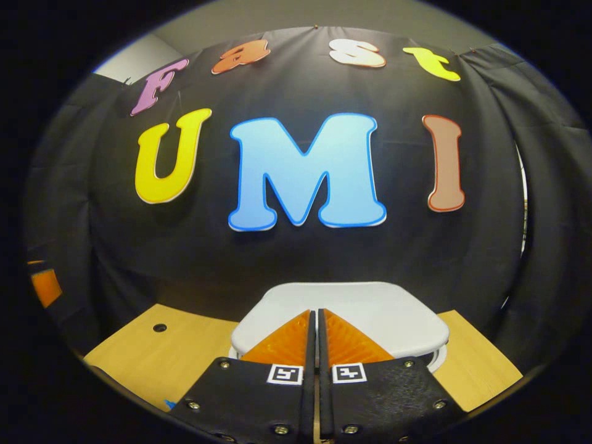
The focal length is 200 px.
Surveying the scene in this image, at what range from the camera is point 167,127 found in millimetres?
469

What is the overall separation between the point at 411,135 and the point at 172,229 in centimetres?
73.5

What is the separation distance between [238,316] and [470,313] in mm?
877

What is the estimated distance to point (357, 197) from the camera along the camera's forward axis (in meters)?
0.43

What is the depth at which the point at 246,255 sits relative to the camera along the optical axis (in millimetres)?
497

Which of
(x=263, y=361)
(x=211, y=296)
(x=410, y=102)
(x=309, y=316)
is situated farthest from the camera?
(x=211, y=296)

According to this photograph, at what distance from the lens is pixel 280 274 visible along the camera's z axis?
49.6 centimetres

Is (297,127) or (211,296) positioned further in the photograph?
(211,296)

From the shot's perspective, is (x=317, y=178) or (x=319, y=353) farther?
(x=317, y=178)

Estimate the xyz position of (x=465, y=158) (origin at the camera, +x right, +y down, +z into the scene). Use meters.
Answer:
(0.507, -0.230, 0.401)

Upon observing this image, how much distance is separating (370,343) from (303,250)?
392 millimetres

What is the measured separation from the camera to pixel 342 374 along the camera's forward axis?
0.06 m

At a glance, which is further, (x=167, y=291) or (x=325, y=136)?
(x=167, y=291)

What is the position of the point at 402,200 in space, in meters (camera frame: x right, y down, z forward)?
(0.263, -0.064, 0.435)

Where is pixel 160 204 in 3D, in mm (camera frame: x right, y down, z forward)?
(-418, -64, 501)

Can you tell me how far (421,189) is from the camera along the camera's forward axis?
16.82 inches

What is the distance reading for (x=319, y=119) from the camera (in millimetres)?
435

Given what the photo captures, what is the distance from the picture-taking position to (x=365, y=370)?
0.182 ft

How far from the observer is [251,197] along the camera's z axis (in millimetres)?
460

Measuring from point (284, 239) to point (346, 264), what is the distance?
17.2cm

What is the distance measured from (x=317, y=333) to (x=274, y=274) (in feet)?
1.32

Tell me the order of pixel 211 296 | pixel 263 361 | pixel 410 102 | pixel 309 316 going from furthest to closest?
pixel 211 296, pixel 410 102, pixel 309 316, pixel 263 361

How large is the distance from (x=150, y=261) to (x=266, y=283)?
43.9 centimetres
